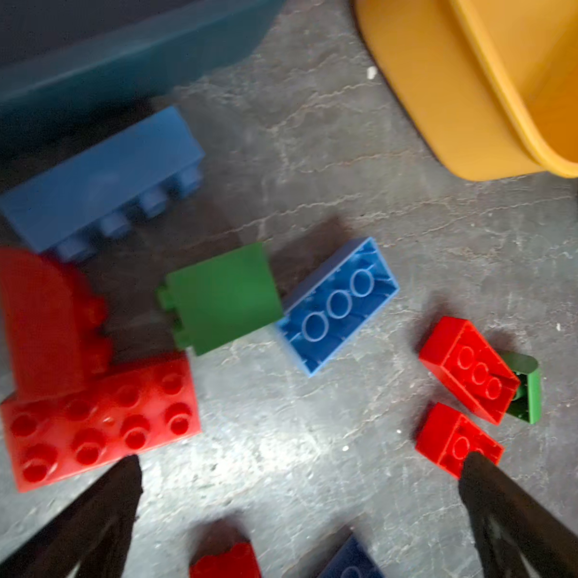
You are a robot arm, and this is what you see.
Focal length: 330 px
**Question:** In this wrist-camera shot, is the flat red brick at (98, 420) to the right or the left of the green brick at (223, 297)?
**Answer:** left

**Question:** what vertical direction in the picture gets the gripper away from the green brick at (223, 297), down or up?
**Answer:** down

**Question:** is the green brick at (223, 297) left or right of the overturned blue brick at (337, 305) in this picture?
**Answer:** left

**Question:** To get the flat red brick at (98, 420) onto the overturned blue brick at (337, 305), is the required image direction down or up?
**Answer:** up

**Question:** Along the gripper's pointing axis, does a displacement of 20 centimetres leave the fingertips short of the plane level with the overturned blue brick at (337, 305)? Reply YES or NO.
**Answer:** NO

